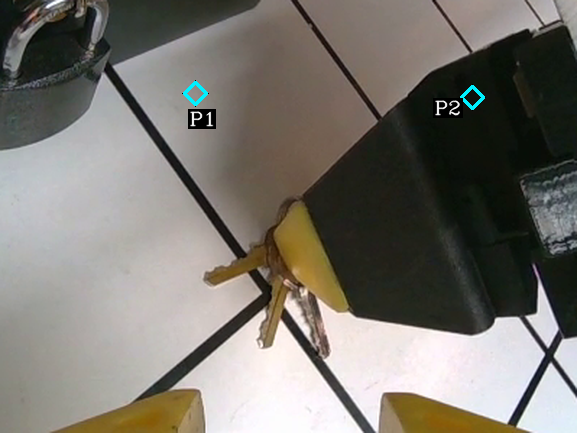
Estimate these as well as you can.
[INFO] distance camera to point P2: 13 cm.
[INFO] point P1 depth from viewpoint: 20 cm.
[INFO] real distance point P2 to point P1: 11 cm.
